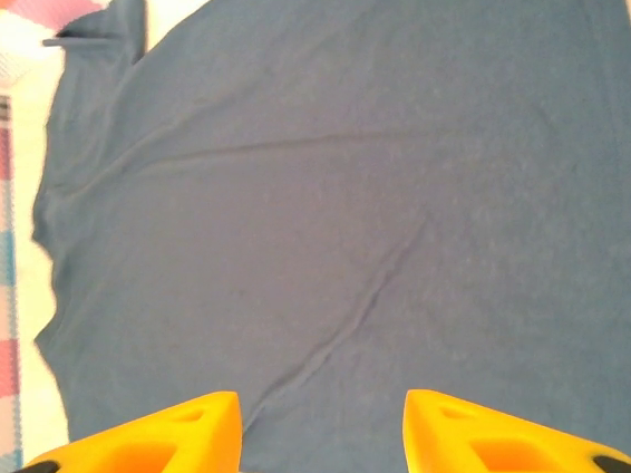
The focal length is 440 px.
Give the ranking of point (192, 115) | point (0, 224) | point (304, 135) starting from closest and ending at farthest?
point (304, 135) → point (192, 115) → point (0, 224)

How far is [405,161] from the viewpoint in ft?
1.00

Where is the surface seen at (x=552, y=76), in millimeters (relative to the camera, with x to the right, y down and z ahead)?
(137, -93, 254)

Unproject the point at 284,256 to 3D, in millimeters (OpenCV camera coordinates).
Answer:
(-25, 16, 362)

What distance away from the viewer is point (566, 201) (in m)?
0.25

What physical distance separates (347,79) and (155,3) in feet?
0.89

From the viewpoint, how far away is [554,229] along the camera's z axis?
9.89 inches

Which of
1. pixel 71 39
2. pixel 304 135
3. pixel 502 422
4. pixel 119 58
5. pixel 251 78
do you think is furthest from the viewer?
pixel 71 39

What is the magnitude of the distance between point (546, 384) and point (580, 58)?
0.19m

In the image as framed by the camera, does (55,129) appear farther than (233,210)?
Yes

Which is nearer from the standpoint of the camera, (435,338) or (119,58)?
(435,338)

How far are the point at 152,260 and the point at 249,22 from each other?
253 millimetres

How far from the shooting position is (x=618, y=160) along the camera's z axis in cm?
23.6

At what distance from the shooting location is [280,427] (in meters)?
0.36

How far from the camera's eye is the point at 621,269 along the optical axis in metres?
0.23

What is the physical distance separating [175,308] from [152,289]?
4.2cm

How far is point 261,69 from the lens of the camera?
38.1 cm

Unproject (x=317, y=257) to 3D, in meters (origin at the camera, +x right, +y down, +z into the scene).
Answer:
(0.001, 0.016, 0.343)

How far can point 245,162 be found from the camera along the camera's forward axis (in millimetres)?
389

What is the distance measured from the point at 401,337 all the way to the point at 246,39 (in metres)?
0.29

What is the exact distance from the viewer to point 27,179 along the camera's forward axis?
631 mm

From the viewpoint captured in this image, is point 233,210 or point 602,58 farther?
point 233,210

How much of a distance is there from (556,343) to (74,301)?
538mm
